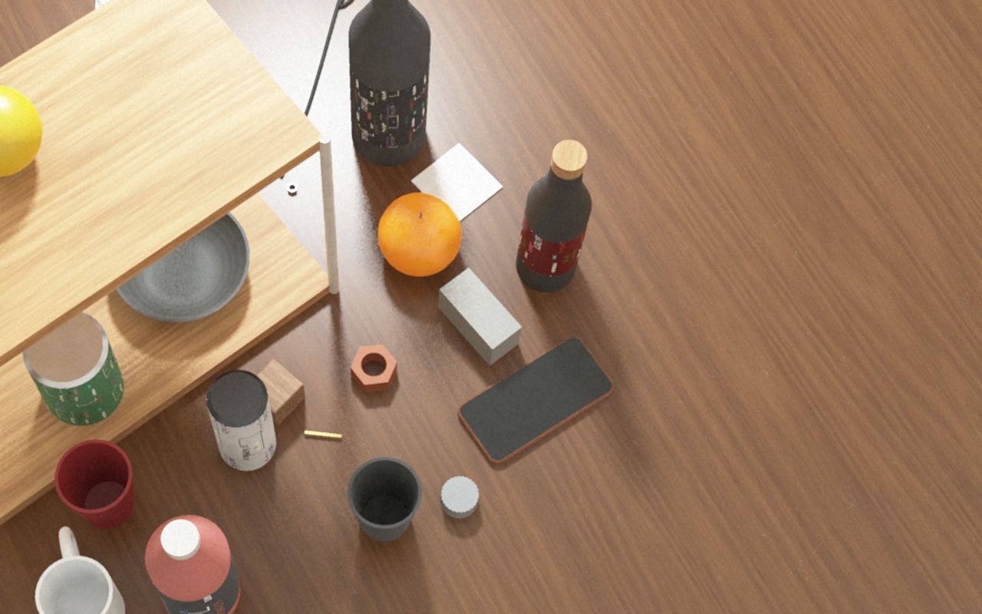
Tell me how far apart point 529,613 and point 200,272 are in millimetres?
452

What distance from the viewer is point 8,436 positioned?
1.571m

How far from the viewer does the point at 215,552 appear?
1411 mm

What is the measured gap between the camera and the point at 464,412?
1616 millimetres

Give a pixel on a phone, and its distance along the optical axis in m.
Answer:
(535,400), 1.625 m

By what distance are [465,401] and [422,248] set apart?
152mm

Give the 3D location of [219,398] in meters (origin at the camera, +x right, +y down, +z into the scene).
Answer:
(-0.235, 0.079, 1.474)

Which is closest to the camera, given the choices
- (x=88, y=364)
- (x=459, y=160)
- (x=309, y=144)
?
(x=309, y=144)

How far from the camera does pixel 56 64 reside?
1.393 meters

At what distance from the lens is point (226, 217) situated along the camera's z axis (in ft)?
5.381

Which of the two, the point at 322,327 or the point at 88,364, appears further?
the point at 322,327

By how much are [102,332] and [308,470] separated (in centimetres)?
23.5

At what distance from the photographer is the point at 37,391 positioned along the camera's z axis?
1.589 metres

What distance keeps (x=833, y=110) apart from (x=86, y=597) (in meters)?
0.893

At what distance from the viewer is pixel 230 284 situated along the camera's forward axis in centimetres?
162.7

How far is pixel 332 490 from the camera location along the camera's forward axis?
158.7 cm

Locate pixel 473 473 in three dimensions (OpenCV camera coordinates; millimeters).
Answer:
(-16, 157, 1601)

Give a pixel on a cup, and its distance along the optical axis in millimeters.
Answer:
[384,497], 1583 millimeters

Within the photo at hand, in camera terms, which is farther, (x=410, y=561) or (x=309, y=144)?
(x=410, y=561)
